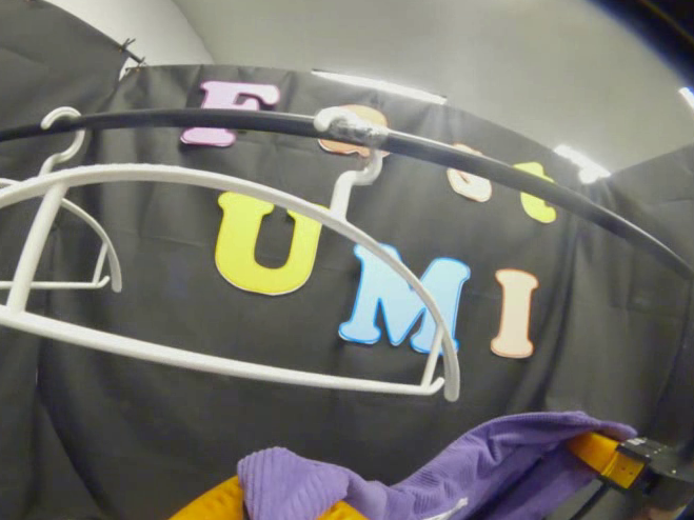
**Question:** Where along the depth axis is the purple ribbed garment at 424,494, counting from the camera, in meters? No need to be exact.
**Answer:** 0.18 m

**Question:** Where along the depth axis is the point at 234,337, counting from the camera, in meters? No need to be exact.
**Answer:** 0.89 m

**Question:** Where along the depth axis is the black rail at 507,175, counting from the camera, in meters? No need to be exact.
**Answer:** 0.23 m

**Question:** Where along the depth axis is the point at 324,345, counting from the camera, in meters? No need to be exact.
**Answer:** 0.93 m

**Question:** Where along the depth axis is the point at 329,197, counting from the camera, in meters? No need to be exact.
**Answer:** 1.03 m

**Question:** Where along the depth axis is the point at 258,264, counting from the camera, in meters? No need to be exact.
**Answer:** 0.95 m

